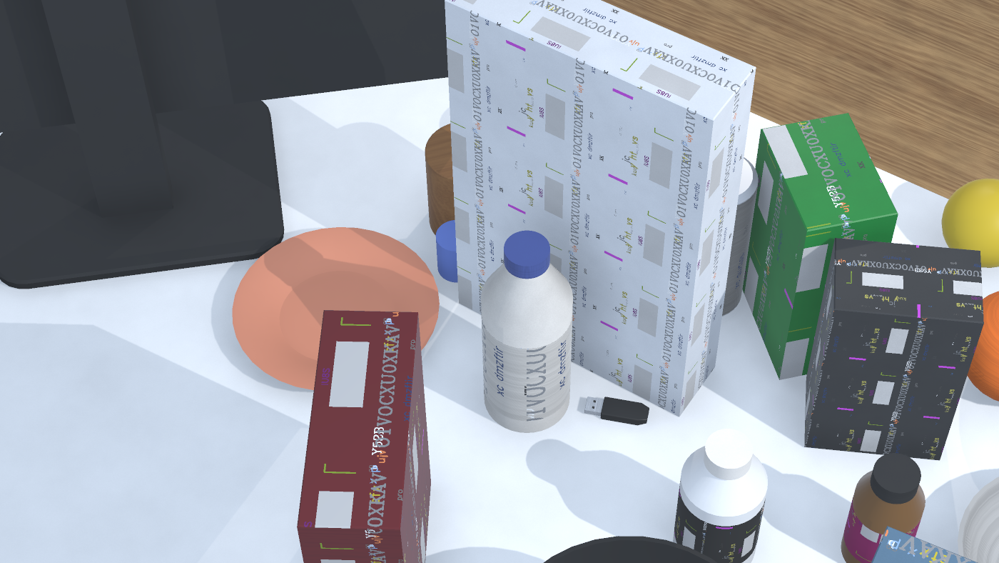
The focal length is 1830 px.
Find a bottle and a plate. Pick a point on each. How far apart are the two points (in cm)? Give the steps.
Bottle: pixel (721, 499), depth ≈ 115.2 cm
Plate: pixel (320, 283), depth ≈ 137.5 cm
Gap in the image plane ≈ 30.6 cm
Depth gap = 137.5 - 115.2 = 22.3 cm
Distance = √(gap in the image plane² + depth gap²) = √(30.6² + 22.3²) = 37.9 cm
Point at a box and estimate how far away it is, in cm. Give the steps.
Position in the image: (892, 347)
Edge pixels: (813, 341), (972, 356)
Size in the image = √((972 - 813)² + (356 - 341)²) = 160 px
Actual size ≈ 10.8 cm
Distance = focal length × actual size / size in the image = 1830 × 10.8 / 160 = 123.5 cm
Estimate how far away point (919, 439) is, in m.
1.258
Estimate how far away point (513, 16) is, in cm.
111.8
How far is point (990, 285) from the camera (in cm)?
137.2
